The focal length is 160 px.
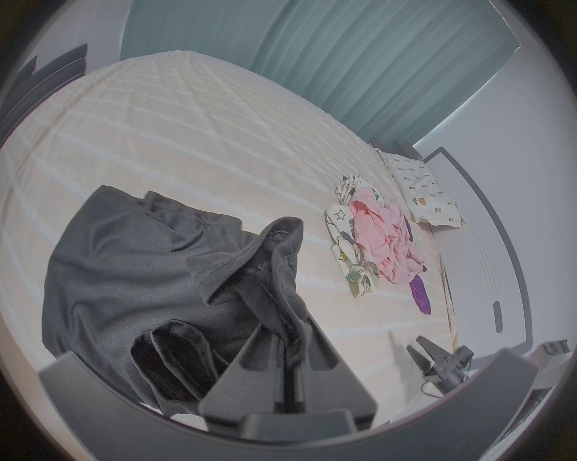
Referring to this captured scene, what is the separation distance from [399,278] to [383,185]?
1.670 ft

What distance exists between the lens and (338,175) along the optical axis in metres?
0.457

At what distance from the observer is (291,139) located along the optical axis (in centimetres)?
42.0

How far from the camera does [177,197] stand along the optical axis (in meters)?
0.189

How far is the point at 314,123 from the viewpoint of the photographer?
24.35 inches

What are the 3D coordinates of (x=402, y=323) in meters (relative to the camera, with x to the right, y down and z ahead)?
(0.294, 0.237, 0.306)

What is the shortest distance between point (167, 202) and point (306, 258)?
0.701ft

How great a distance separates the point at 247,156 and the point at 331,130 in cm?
61.8

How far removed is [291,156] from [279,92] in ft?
2.036

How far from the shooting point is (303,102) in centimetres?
74.6

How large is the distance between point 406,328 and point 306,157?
541 mm

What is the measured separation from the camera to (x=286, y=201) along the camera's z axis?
29.0 cm

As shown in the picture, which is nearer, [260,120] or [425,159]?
[260,120]

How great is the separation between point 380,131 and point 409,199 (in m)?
0.952

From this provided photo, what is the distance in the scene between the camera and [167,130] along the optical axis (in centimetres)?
22.4

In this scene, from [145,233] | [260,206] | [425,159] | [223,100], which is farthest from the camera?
[425,159]

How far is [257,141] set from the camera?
1.106 ft

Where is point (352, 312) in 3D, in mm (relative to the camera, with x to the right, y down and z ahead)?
(116, 147, 248)

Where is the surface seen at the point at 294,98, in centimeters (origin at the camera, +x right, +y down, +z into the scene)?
(3.5, -74.3, 71.5)

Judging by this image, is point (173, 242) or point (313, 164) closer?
point (173, 242)

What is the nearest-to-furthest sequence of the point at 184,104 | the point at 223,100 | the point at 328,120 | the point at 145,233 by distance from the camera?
the point at 145,233, the point at 184,104, the point at 223,100, the point at 328,120

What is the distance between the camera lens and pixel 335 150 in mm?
561

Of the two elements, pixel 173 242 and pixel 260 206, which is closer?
pixel 173 242
